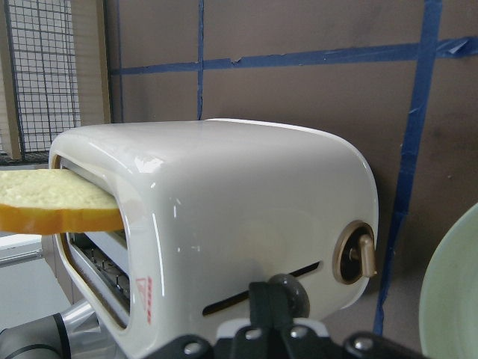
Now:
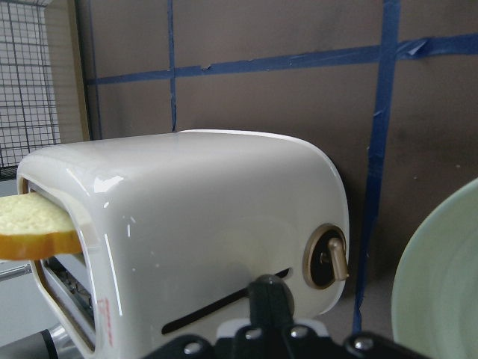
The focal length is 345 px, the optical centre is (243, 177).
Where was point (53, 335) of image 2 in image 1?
[65, 319]
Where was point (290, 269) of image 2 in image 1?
[320, 263]
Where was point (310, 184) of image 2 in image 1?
[342, 178]
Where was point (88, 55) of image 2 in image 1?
[114, 45]
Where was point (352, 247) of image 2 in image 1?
[380, 244]
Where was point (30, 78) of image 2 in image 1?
[54, 66]
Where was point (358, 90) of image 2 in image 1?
[394, 88]
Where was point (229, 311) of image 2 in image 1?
hidden
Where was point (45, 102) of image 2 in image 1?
[68, 91]
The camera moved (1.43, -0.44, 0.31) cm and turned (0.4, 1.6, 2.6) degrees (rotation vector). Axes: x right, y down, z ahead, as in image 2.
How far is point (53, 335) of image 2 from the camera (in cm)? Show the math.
Match in image 1: (65, 319)
Lens distortion: small
Corrected for the turn = (65, 319) rotated by (-0.4, -1.6, -2.6) degrees = (59, 332)
Disparity in x = 59 - 53 = 6 px, too small to triangulate
Estimated depth ~ 70.6 cm
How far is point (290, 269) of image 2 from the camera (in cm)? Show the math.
Match in image 1: (320, 263)
Lens distortion: small
Corrected for the turn = (320, 263) rotated by (-0.4, -1.6, -2.6) degrees = (314, 262)
Disparity in x = 314 - 290 = 24 px
Pixels from centre = 314 - 243 = 71 px
Depth = (focal length * move right - pixels from centre * move ahead) / disparity = (345 * 1.43 - 71 * 0.31) / 24 = (493.35 - 22.01) / 24 = 471.34 / 24 = 19.6 cm
